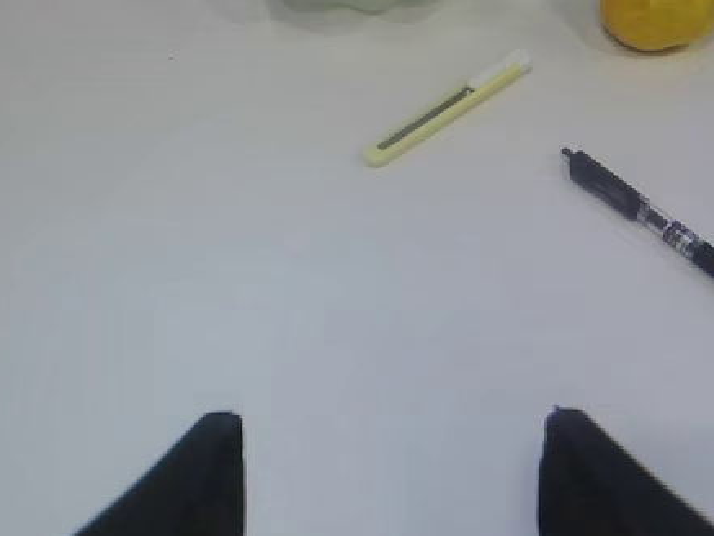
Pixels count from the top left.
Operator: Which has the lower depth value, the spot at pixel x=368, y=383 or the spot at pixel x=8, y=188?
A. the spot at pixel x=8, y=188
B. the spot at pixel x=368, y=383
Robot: B.
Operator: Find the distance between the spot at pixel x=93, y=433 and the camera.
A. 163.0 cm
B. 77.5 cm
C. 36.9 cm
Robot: C.
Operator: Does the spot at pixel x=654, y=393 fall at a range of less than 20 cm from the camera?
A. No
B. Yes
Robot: A.
